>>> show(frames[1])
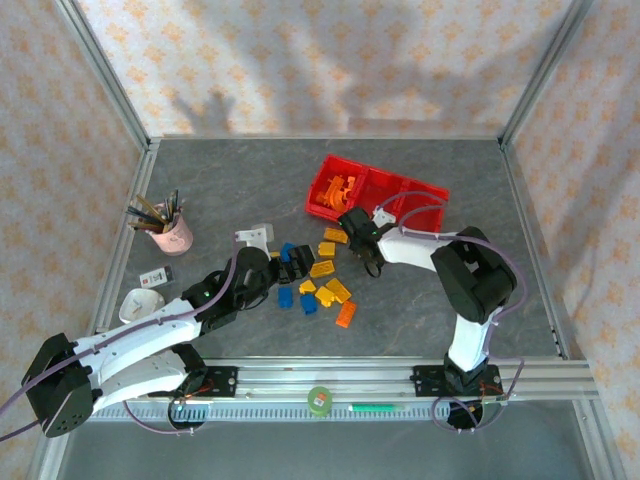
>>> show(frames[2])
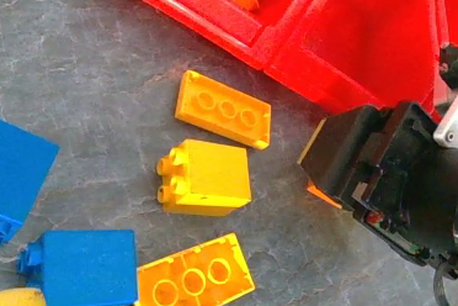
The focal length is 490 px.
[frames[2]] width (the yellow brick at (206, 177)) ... 5 centimeters
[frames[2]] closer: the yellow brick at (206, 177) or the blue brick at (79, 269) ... the blue brick
